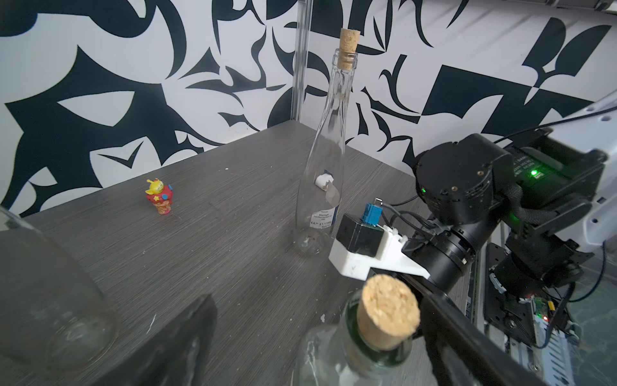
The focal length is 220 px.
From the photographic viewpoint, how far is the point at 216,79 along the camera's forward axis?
601mm

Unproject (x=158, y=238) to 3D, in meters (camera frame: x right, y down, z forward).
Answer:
(-0.288, 0.092, 0.397)

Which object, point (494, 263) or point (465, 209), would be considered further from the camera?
point (494, 263)

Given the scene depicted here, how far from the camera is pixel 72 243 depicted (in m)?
0.37

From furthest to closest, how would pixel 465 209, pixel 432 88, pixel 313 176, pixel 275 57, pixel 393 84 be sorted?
pixel 275 57 → pixel 393 84 → pixel 432 88 → pixel 313 176 → pixel 465 209

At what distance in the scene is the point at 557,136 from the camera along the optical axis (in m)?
0.22

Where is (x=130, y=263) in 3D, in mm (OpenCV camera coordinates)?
(-303, 121, 355)

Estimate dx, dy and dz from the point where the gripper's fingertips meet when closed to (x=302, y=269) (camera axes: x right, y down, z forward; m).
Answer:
(-0.021, 0.093, 0.297)

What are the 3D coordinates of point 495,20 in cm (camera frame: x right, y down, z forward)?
(41.4, -35.3, 49.3)

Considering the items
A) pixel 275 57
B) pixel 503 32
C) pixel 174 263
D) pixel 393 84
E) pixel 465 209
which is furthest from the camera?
pixel 275 57

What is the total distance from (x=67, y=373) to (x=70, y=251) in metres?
0.19

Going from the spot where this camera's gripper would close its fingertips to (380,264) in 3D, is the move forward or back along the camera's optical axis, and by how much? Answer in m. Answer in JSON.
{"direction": "forward", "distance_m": 0.101}

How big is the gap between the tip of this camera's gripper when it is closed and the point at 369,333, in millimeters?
25

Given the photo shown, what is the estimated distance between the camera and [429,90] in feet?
2.05

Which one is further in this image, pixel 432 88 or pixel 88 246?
pixel 432 88

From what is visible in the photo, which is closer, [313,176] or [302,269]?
[313,176]

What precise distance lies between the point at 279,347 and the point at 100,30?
0.59m

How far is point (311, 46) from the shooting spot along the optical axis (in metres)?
0.78

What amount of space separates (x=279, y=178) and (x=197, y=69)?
0.33m

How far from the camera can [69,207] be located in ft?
1.38

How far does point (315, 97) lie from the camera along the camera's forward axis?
0.86 meters

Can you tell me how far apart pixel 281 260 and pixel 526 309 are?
44.4cm

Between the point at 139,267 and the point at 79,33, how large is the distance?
392 mm

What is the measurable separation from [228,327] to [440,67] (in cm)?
73.1

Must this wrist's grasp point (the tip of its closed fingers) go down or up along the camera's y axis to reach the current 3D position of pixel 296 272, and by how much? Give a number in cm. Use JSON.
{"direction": "down", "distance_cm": 9.6}

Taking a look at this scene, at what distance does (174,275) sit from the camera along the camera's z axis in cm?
35.1

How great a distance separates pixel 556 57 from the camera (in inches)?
18.26
